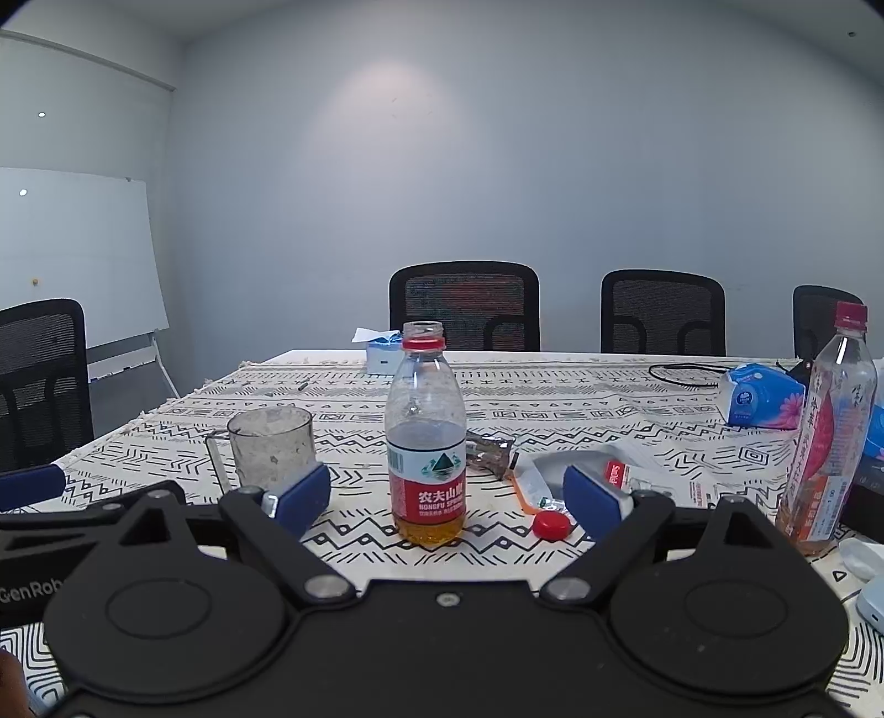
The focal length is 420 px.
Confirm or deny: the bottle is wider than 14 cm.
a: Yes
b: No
b: No
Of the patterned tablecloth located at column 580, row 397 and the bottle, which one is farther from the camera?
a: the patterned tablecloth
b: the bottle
a: the patterned tablecloth
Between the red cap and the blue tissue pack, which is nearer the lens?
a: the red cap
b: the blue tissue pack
a: the red cap
